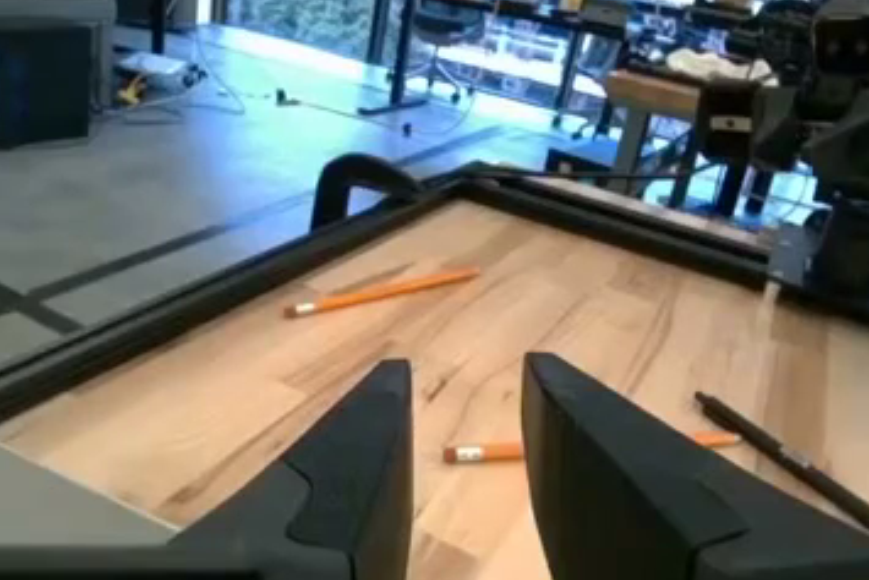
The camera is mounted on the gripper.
Prompt: Which of right or left would make the claim 'the black pen near (716, 407) isn't on the gripper's ___' a lie, judging by the camera view?
Response: right

Prompt: Would shoving the black pen near (716, 407) rightward bring it closer to the middle of the picture?
Response: no

